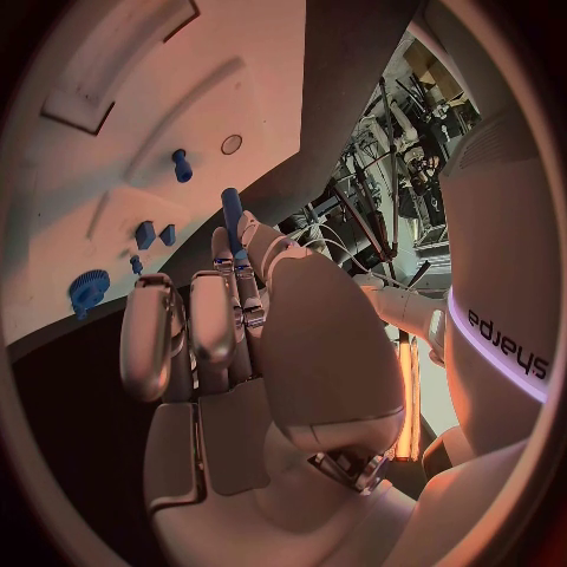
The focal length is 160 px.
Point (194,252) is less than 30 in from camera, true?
yes
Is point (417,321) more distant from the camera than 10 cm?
yes
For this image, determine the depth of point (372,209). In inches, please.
23.3 in
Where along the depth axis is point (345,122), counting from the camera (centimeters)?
19.1 cm
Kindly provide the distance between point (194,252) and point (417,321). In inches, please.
22.3 in
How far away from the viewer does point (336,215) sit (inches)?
58.1 in
